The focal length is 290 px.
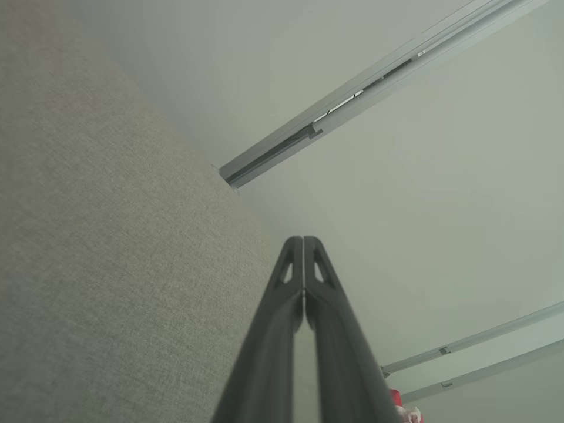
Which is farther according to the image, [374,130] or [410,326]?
[410,326]

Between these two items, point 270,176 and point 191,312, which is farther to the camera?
point 270,176

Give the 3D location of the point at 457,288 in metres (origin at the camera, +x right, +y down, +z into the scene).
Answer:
(0.598, 0.261, 0.913)

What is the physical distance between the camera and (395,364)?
3.729 ft

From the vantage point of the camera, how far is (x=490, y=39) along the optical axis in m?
0.564

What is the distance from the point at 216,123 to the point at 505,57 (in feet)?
2.140

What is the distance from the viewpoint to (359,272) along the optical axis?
0.899m

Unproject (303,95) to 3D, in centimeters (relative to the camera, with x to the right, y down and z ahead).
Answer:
(4.9, -25.7, 63.8)

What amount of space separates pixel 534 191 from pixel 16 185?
101.5 centimetres

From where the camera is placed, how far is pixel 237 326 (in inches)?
10.67

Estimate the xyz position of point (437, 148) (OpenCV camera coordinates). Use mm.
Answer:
(388, -159, 686)

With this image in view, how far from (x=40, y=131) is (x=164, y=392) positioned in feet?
0.639

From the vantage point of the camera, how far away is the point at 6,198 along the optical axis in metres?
0.168

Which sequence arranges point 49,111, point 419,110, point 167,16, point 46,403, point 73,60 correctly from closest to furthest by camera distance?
point 46,403
point 49,111
point 73,60
point 167,16
point 419,110

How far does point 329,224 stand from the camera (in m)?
0.816

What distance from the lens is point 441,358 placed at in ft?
3.533

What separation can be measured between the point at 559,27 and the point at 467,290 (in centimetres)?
76.1

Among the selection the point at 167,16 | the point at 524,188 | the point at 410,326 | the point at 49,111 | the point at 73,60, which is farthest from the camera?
the point at 410,326

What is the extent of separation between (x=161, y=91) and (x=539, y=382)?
1407 millimetres

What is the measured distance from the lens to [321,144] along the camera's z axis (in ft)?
2.305

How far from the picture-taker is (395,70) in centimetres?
61.3

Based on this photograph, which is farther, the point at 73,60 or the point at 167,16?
the point at 167,16

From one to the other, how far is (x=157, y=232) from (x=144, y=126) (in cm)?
14.3
